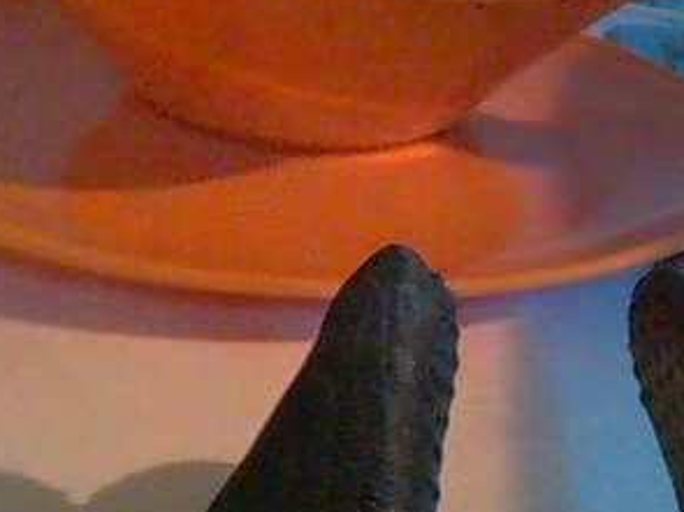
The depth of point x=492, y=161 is 0.239m.
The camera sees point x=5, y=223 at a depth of 0.175m.
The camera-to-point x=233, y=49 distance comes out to 0.190m.
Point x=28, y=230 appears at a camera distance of 0.174m.
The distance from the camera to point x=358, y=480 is 0.067m.
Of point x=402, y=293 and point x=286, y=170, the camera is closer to point x=402, y=293.
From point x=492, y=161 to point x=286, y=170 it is 0.054m.
